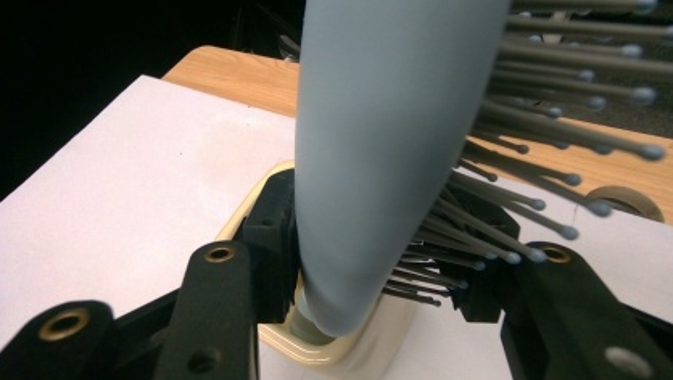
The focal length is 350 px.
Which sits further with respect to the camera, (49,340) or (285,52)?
(285,52)

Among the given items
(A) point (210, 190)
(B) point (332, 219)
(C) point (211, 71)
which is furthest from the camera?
(C) point (211, 71)

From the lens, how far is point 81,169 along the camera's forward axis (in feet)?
1.260

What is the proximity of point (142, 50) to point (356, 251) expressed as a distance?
4.378ft

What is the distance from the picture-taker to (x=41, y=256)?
0.325 metres

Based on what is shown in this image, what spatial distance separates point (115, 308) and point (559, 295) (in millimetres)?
315

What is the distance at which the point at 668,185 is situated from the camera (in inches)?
10.23

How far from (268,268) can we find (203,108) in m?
0.368

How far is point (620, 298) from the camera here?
0.684 feet

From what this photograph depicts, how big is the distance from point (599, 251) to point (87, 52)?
48.95 inches

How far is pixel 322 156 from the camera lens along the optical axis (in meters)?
0.060

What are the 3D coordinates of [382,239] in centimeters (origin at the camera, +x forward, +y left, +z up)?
(6.8, -0.9, -1.0)

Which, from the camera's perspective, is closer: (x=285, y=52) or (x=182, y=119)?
(x=182, y=119)

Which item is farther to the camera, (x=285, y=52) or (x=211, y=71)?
(x=285, y=52)

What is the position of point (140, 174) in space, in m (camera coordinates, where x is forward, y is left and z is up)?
(0.360, 0.202, 0.016)

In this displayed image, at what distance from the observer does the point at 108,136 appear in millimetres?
408

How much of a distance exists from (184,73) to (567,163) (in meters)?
0.473

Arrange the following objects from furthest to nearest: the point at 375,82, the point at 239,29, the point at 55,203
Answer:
the point at 239,29 > the point at 55,203 > the point at 375,82

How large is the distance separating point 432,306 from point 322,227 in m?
0.184

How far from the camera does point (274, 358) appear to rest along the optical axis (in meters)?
0.231

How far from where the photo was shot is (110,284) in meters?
0.291

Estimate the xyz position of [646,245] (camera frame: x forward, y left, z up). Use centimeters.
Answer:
(22.2, -19.9, -3.6)

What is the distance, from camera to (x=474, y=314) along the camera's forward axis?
0.274 ft
